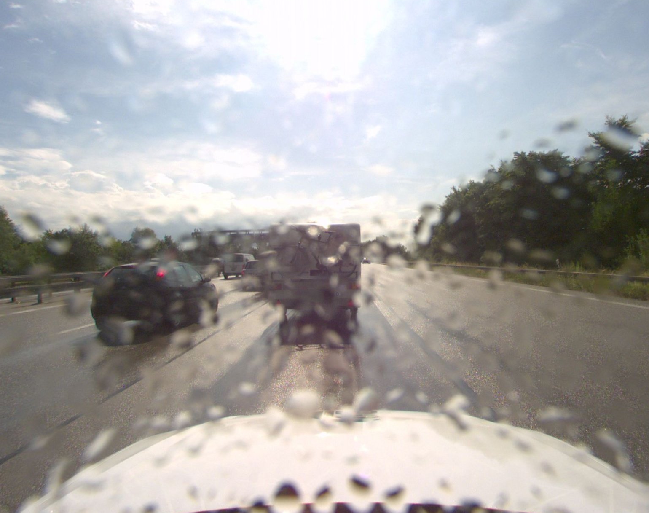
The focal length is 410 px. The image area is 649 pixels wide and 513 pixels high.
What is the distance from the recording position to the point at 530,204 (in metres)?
27.1

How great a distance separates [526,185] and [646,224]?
8.12 metres

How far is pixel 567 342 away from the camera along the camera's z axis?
22.8 ft

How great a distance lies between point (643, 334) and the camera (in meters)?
7.46

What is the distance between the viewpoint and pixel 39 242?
62.5 meters

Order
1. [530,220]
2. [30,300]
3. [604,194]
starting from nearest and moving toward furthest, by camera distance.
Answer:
[30,300]
[604,194]
[530,220]

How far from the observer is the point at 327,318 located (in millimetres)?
10011

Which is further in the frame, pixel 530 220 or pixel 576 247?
pixel 530 220

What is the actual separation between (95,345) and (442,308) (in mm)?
8731

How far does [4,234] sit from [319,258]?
54.5 meters

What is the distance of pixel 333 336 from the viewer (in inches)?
314

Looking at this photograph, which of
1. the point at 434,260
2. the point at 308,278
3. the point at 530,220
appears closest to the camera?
the point at 308,278

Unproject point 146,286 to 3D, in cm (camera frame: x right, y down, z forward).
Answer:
(-352, 59, 826)

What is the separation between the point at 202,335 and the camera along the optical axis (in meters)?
8.27

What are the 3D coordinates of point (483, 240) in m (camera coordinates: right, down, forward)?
(15.67, -1.55, 39.31)

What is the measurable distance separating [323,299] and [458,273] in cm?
2811

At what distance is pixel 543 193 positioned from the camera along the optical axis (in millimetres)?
26840

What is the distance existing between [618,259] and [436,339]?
17.7 metres

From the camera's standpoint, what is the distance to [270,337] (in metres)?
7.82

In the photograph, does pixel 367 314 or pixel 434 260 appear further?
pixel 434 260

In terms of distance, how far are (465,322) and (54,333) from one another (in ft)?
29.5

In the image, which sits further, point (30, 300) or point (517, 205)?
point (517, 205)

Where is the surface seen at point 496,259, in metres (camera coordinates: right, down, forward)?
(14.89, 0.21, 34.65)
